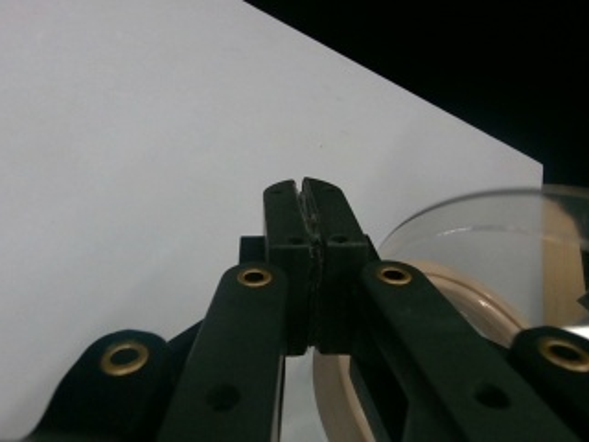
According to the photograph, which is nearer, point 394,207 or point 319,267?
point 319,267

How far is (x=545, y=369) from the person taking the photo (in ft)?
0.191

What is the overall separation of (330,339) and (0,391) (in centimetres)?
14.0

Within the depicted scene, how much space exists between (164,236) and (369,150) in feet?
0.727

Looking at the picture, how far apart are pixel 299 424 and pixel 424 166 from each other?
11.08 inches

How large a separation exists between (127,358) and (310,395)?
6.06 inches

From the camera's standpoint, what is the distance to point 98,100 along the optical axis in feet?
0.929

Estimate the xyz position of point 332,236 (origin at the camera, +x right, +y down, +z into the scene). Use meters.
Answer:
(0.008, 0.003, 0.086)

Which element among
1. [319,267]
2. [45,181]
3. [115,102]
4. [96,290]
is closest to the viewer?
[319,267]

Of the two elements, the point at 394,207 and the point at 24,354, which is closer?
the point at 24,354

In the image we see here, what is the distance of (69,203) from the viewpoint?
213 mm

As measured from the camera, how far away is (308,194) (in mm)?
114

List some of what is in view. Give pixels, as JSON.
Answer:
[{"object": "lid", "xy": [527, 242]}]

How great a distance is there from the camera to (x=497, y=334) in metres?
0.127

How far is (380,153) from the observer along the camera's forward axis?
379 mm

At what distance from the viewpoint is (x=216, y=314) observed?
66mm

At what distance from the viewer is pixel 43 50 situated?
11.83 inches

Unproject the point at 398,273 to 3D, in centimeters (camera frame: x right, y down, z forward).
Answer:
(2.0, 1.0, 7.9)
